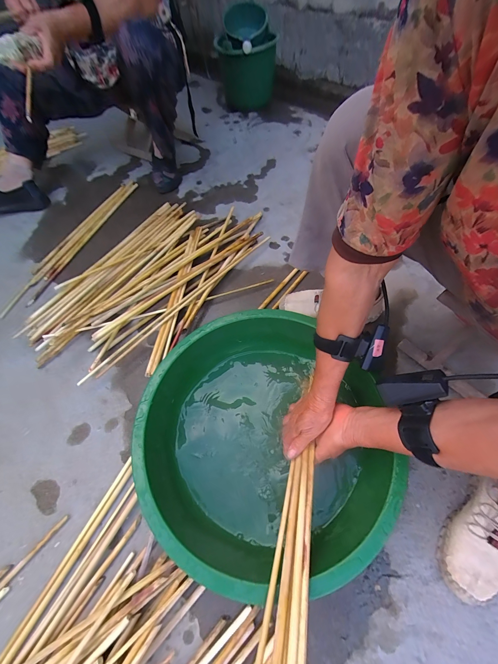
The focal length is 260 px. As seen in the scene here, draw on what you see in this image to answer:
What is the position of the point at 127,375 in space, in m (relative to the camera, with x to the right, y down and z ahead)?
(-0.275, 0.099, 0.587)

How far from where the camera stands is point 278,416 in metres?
0.491

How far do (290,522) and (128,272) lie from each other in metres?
0.666

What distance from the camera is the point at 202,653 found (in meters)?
0.369

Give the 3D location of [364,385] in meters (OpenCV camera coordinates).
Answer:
(0.210, 0.096, 0.468)

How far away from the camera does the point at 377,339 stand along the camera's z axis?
14.25 inches

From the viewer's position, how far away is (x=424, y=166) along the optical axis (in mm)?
195

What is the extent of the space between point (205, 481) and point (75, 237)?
783mm

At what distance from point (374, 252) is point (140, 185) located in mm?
930

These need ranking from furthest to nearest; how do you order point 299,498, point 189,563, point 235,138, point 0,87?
point 235,138, point 0,87, point 299,498, point 189,563

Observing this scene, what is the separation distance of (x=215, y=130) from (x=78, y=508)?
1282 millimetres

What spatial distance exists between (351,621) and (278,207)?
0.953 m

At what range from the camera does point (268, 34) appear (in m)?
0.954

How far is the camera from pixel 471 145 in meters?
0.177

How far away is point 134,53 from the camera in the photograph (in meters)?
0.546

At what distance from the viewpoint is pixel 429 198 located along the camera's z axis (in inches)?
8.60

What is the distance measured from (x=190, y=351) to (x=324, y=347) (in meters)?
0.245

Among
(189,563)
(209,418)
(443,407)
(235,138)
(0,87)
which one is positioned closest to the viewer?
(443,407)

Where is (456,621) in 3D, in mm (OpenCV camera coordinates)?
(305, 426, 380)

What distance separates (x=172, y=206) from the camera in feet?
2.707

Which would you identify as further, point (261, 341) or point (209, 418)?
point (261, 341)

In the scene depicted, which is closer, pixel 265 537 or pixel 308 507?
pixel 308 507

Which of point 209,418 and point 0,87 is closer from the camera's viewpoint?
point 209,418
